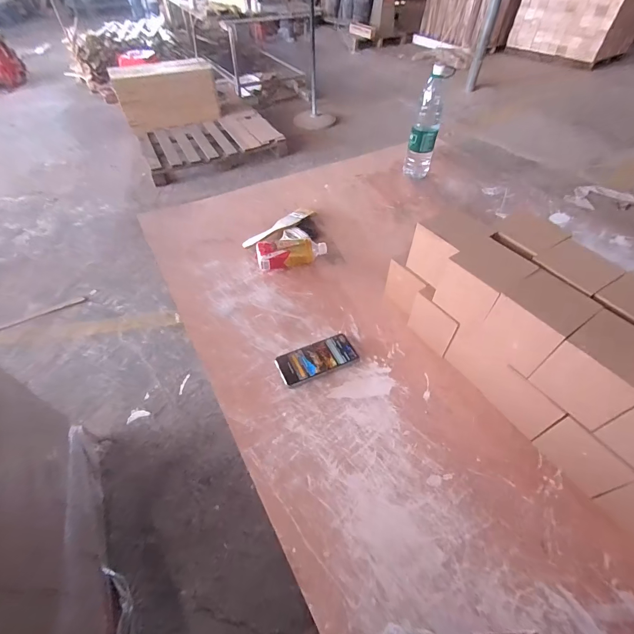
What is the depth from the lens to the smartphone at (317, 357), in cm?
70.0
